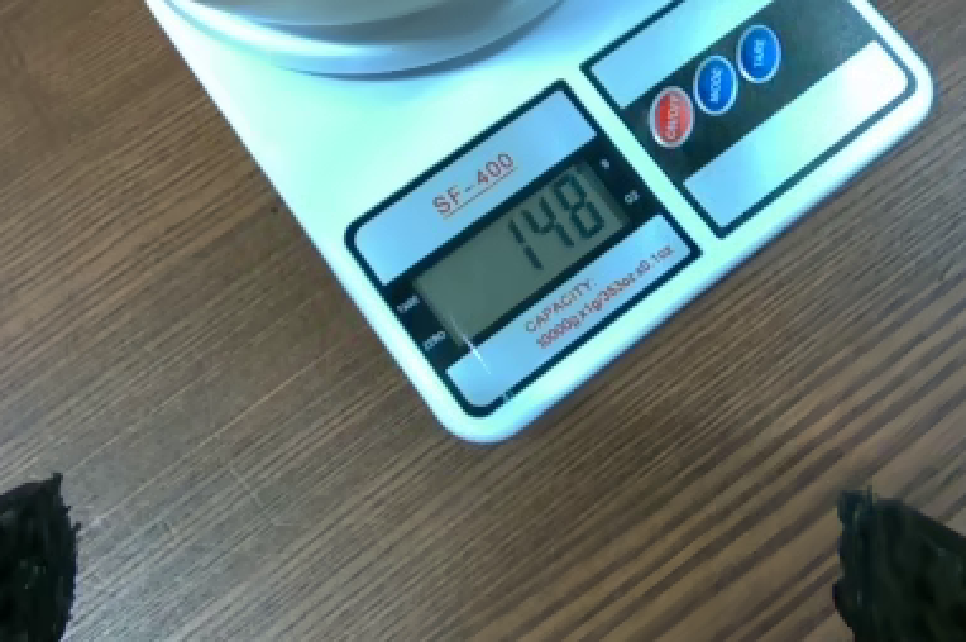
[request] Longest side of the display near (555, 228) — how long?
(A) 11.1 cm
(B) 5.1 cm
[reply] (B)
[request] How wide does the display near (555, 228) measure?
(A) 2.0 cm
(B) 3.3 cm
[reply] (A)
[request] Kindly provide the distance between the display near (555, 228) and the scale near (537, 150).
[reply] 2.0 cm.
